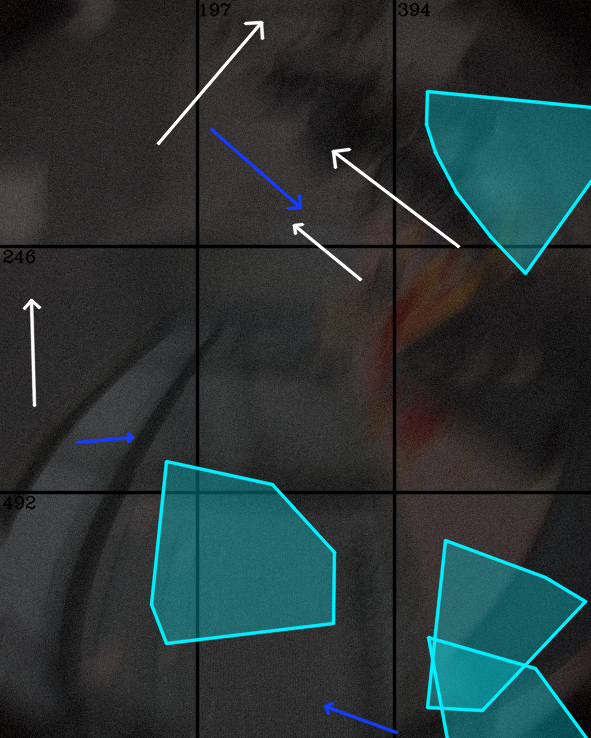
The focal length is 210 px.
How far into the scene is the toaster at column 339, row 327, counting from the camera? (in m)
~0.69 m.

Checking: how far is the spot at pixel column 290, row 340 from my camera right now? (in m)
~2.79 m.

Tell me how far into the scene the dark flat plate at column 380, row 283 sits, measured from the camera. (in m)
~0.56 m.

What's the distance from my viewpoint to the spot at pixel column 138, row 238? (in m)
~1.68 m.

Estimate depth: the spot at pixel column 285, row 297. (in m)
~2.91 m.

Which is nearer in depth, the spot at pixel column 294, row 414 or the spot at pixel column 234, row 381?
The spot at pixel column 294, row 414.

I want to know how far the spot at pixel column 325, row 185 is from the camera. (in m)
~2.07 m.

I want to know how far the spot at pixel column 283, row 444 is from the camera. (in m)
~1.39 m.

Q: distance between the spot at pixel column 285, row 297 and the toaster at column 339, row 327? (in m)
~2.39 m.

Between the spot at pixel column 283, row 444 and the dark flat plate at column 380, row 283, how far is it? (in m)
~1.16 m.

